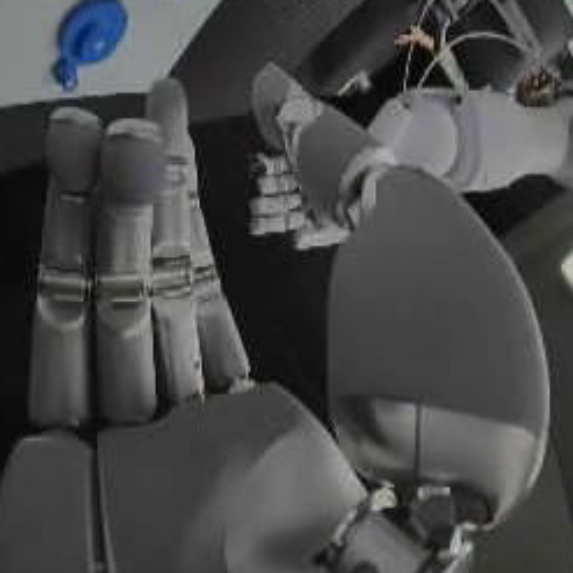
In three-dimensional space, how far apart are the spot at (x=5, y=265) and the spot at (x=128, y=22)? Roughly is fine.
238 mm.
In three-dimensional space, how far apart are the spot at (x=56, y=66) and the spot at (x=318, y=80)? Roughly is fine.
1288 mm.
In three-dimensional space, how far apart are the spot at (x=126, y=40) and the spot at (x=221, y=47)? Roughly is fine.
181 mm.
